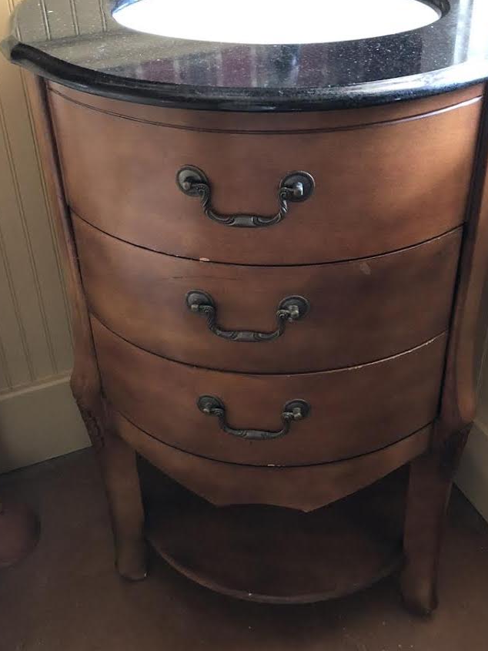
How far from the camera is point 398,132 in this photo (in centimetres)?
65

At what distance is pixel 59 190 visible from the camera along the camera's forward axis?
801 mm

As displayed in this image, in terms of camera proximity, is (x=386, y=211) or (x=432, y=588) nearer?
(x=386, y=211)

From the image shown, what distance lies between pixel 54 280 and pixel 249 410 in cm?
61

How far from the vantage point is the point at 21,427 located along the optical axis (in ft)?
4.64

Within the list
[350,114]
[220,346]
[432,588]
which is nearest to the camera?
[350,114]

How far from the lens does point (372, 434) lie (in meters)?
0.86

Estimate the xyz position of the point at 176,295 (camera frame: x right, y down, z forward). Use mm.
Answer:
(-68, -31, 755)

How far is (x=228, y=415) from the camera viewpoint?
2.73 feet

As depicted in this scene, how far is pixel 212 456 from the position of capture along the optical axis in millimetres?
878

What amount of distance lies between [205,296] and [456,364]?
0.32 metres

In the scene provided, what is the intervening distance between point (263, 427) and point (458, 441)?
0.27m

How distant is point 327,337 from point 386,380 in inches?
4.2

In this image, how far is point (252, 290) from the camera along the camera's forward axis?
0.73m

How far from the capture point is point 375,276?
0.73 meters

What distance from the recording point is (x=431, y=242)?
745mm

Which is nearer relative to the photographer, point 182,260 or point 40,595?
point 182,260

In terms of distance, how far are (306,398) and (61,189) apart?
0.35 m

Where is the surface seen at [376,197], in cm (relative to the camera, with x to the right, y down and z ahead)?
(12, -12, 68)

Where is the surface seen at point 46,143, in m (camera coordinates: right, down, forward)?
(-0.21, -0.19, 0.77)

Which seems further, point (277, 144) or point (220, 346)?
point (220, 346)

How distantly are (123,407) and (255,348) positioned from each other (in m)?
0.23

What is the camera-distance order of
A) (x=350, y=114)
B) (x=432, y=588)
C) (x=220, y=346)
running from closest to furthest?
(x=350, y=114) < (x=220, y=346) < (x=432, y=588)
